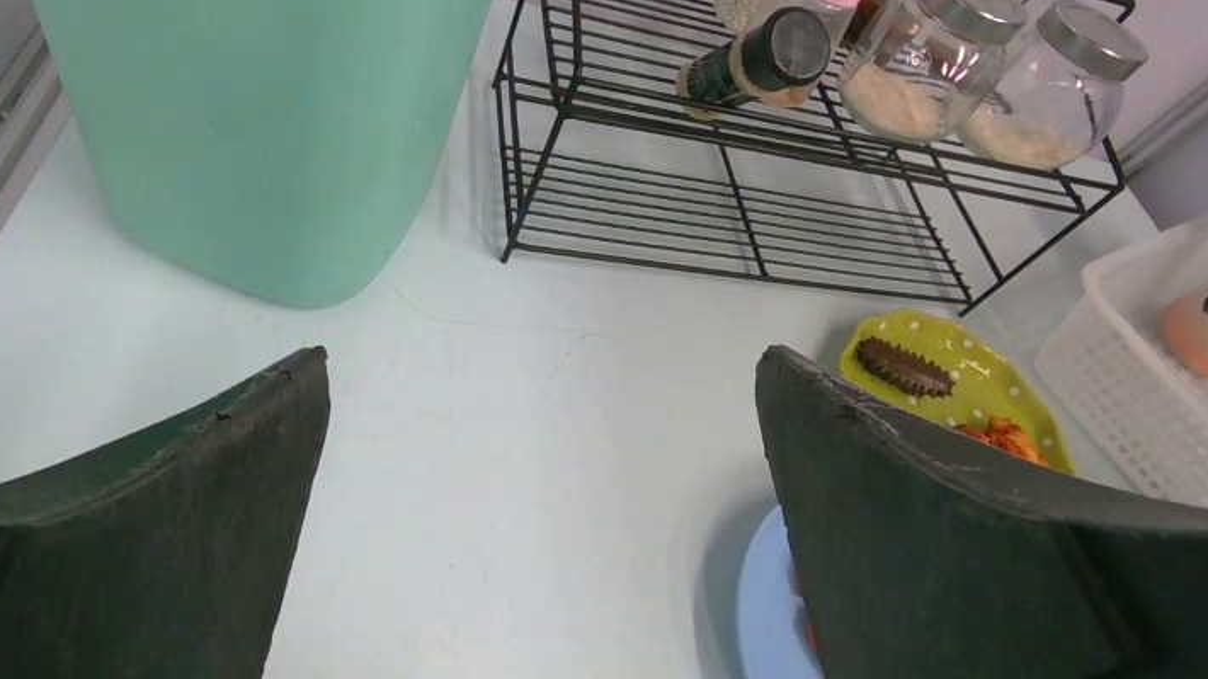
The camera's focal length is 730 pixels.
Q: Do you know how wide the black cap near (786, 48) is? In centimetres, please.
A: Approximately 4.5 centimetres
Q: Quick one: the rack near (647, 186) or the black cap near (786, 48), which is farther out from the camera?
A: The rack
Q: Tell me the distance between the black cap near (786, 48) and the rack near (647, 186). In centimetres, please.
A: Approximately 25.9 centimetres
